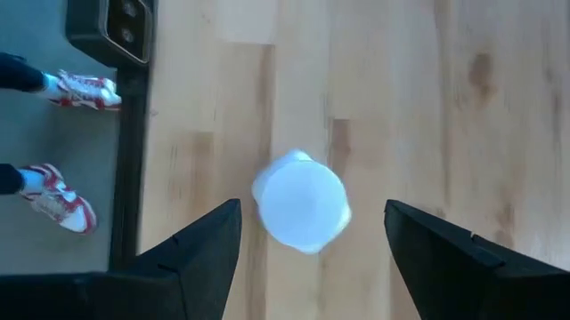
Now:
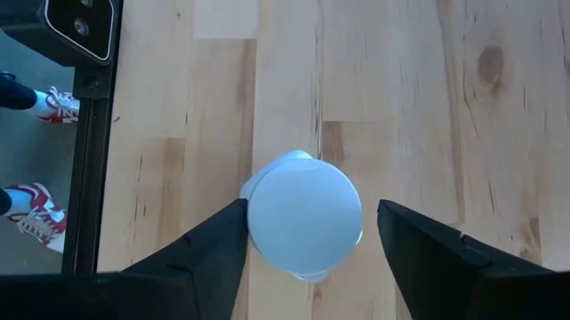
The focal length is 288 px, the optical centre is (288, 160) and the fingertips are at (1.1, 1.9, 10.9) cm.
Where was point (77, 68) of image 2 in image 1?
[119, 69]
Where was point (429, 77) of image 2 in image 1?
[425, 80]
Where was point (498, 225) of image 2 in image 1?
[478, 210]
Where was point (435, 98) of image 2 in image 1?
[429, 99]
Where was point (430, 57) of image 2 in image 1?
[427, 61]
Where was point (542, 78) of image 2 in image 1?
[525, 84]
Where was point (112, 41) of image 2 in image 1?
[150, 44]
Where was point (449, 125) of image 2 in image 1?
[441, 124]
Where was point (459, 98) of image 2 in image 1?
[450, 98]
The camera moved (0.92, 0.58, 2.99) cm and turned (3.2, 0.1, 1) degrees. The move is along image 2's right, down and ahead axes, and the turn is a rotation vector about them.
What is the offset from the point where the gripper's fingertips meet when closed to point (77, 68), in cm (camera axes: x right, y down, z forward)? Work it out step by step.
Match in image 1: (119, 69)
Lens distortion: small
Without the rotation = (119, 69) rotated by (-3.2, -0.1, -1) degrees = (120, 89)
Parallax in x = 120 - 77 = 43 px
Pixels from centre = 120 - 288 = -168 px
Depth = (focal length * move right - pixels from centre * move ahead) / parallax = (288 * 0.92 - (-168) * 2.99) / 43 = (264.96 - (-502.32)) / 43 = 767.28 / 43 = 17.8 cm
Right of the camera ≈ -13.2 cm
Down from the camera ≈ -5.7 cm
Offset = (right, down, depth) - fingertips = (-13.2, -5.7, 17.8) - (1.1, 1.9, 10.9) = (-14.3, -7.6, 6.9) cm
Would closing now pinch that exact spot? no
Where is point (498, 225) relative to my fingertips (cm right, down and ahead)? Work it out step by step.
Match in image 1: (478, 210)
Lens distortion: small
Without the rotation = (478, 210) rotated by (-3.2, -0.1, -1) degrees = (480, 223)
Parallax in x = 480 - 498 = -18 px
Pixels from centre = 480 - 288 = 192 px
Depth = (focal length * move right - pixels from centre * move ahead) / parallax = (288 * 0.92 - 192 * 2.99) / (-18) = (264.96 - 574.08) / (-18) = -309.12 / (-18) = 17.2 cm
Right of the camera ≈ 12.7 cm
Down from the camera ≈ 3.9 cm
Offset = (right, down, depth) - fingertips = (12.7, 3.9, 17.2) - (1.1, 1.9, 10.9) = (11.6, 2.0, 6.3) cm
Would closing now pinch that exact spot? no
